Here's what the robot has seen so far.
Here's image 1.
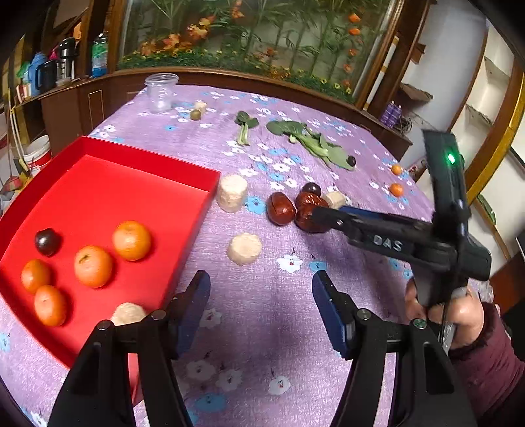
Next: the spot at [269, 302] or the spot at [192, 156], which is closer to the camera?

The spot at [269, 302]

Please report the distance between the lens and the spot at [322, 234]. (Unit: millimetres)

246 millimetres

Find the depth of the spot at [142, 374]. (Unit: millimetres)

41 millimetres

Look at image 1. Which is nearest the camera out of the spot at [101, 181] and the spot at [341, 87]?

The spot at [101, 181]

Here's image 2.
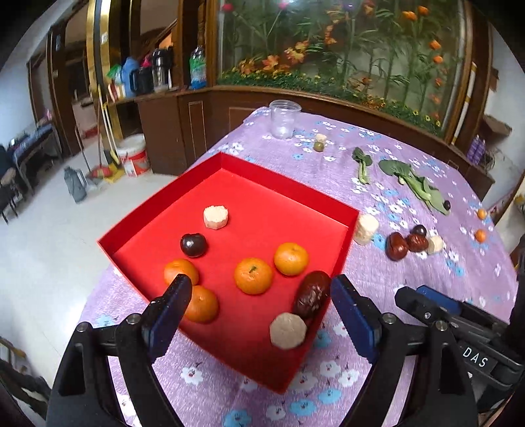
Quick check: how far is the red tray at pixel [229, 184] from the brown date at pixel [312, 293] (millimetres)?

208 millimetres

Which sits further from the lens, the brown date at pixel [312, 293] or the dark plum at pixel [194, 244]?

The dark plum

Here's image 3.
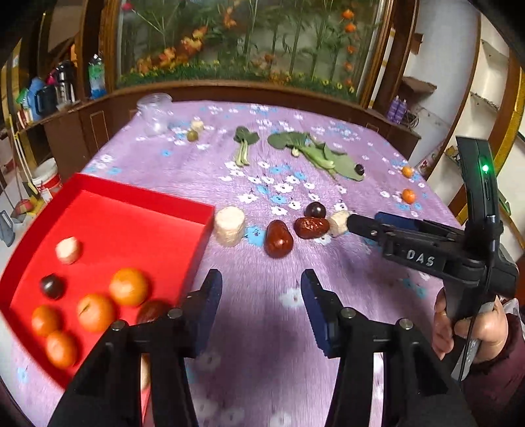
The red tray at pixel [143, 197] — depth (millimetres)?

213 millimetres

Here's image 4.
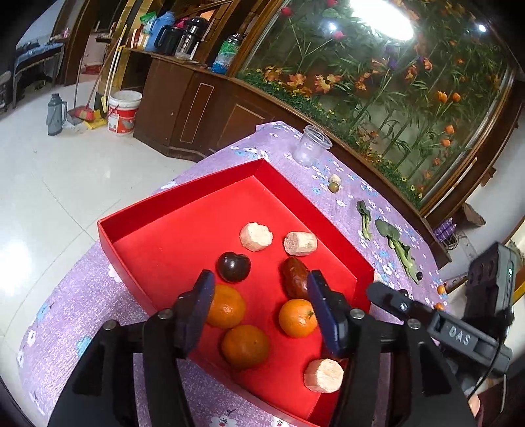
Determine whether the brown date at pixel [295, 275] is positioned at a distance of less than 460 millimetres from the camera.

Yes

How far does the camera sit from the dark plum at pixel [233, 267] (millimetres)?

161 millimetres

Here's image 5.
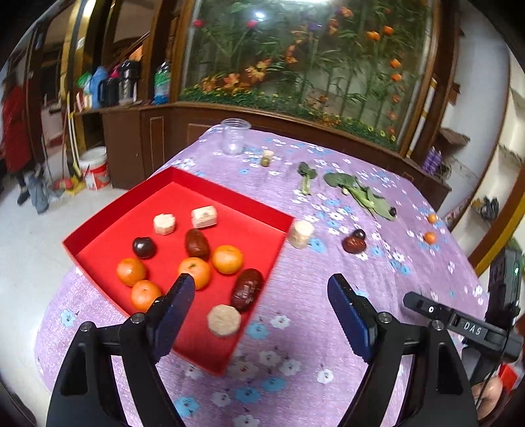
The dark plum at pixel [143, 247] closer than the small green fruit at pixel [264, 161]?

Yes

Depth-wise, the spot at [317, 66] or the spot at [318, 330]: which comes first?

The spot at [318, 330]

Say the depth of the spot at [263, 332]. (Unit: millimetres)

192 millimetres

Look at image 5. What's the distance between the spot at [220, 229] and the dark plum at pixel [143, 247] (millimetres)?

115 millimetres

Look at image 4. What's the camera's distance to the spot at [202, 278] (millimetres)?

109 millimetres

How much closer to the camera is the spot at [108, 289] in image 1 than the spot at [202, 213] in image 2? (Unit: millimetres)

132 millimetres

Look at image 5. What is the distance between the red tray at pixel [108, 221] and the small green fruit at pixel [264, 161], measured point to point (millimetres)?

372 millimetres

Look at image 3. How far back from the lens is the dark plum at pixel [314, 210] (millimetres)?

254 millimetres

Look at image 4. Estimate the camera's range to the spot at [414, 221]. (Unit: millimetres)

1317 millimetres

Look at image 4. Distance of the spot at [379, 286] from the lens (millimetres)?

149 millimetres

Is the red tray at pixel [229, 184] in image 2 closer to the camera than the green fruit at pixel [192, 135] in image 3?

Yes

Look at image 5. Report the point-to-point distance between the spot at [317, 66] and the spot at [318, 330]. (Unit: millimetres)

1473 millimetres

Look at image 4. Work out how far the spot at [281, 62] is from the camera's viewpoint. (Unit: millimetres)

1040 millimetres

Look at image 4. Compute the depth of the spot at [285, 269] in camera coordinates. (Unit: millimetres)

200 millimetres

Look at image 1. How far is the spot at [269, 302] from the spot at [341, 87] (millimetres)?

1574 millimetres

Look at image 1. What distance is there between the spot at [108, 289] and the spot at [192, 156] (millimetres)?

209 millimetres

